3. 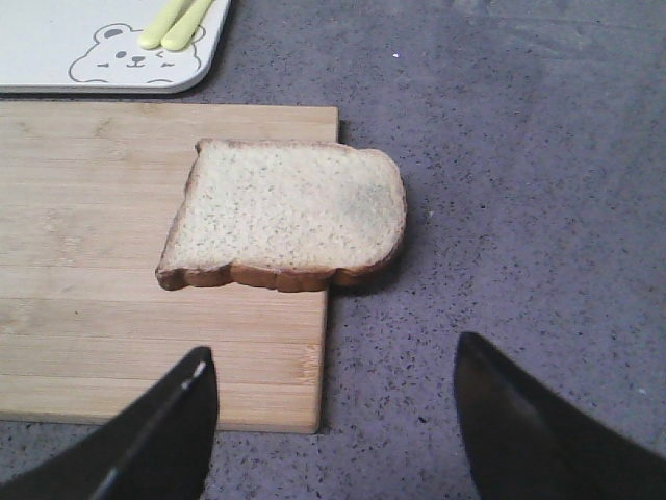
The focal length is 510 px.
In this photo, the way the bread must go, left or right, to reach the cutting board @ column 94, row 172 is left.
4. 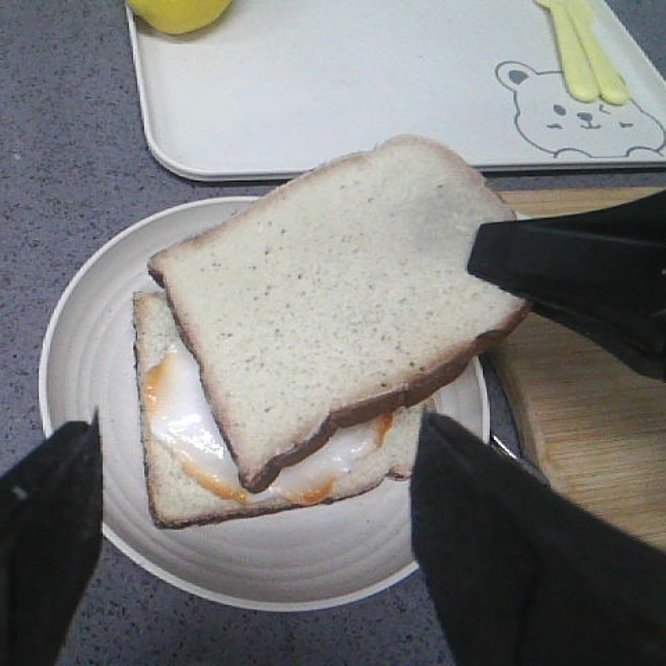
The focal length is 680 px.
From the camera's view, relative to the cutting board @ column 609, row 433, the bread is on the left.
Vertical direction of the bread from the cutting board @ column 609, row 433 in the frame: up
